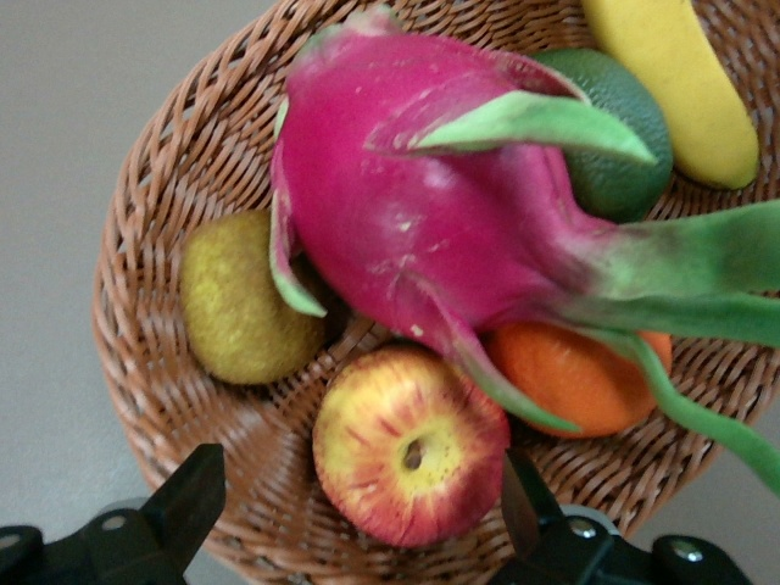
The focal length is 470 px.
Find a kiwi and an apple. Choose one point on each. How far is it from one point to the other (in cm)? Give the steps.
Kiwi: at (248, 335), depth: about 16.8 cm
Apple: at (410, 441), depth: about 16.0 cm
Offset across the image: about 6.8 cm
Depth offset = 16.8 - 16.0 = 0.8 cm
Straight-line distance = sqrt(offset across the image^2 + depth offset^2) = sqrt(6.8^2 + 0.8^2) = 6.8 cm
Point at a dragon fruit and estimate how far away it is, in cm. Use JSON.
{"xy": [423, 195], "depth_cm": 13.4}
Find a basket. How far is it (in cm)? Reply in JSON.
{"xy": [196, 165], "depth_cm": 18.8}
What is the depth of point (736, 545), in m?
0.239
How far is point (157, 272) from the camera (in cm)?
17.9
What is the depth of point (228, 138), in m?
0.194
